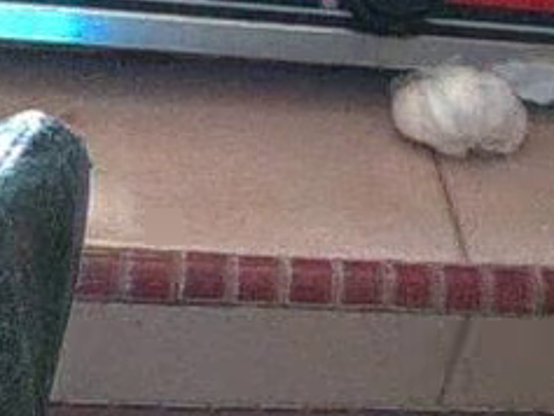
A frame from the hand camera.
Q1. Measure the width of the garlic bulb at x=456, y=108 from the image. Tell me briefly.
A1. Just about 37 millimeters.

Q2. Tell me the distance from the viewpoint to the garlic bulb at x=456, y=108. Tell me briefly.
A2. Looks like 389 millimeters.

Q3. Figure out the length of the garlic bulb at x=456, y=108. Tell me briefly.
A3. Estimated 54 millimeters.

